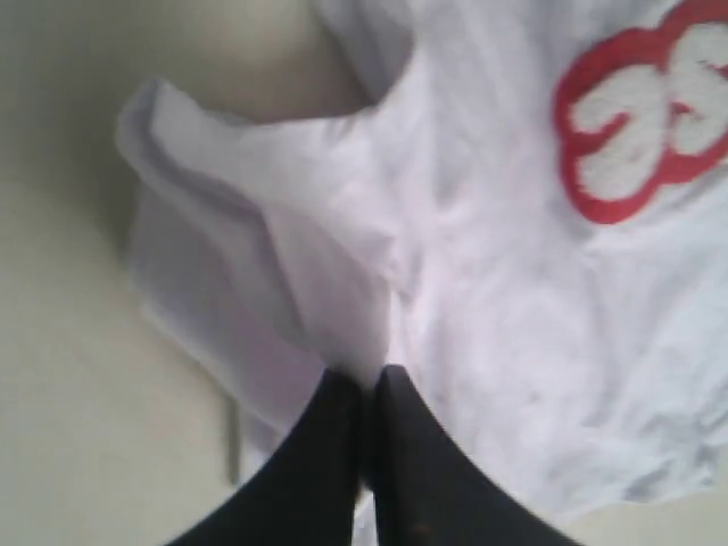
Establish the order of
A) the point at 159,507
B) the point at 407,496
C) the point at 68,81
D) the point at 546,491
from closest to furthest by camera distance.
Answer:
the point at 407,496, the point at 68,81, the point at 159,507, the point at 546,491

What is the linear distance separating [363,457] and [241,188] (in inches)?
3.41

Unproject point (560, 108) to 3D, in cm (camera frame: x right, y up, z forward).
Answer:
(7.1, 5.2, 20.3)

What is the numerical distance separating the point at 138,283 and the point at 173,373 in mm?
36

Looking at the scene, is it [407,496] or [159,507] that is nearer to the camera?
[407,496]

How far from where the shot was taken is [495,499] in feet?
0.23

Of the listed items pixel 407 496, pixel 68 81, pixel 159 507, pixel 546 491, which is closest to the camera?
pixel 407 496

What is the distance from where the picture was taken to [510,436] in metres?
0.26

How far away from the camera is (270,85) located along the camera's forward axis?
0.562 ft

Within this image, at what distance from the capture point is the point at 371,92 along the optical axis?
0.593 ft

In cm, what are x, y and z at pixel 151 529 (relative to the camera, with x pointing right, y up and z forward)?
(-7.7, -10.2, 20.8)

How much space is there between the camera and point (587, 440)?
0.28 meters

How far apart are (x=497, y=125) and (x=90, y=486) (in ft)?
0.62

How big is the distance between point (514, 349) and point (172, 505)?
0.15 metres

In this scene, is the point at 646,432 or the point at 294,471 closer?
the point at 294,471

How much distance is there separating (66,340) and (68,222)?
39mm

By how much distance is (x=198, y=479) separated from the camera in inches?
8.24

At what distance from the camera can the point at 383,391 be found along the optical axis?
10.2cm

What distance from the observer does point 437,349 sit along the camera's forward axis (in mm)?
219

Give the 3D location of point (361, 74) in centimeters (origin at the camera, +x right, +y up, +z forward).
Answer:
(0.0, 5.7, 17.9)

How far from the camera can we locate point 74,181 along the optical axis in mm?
160

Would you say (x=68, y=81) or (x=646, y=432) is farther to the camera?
(x=646, y=432)

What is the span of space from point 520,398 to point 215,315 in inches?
5.63
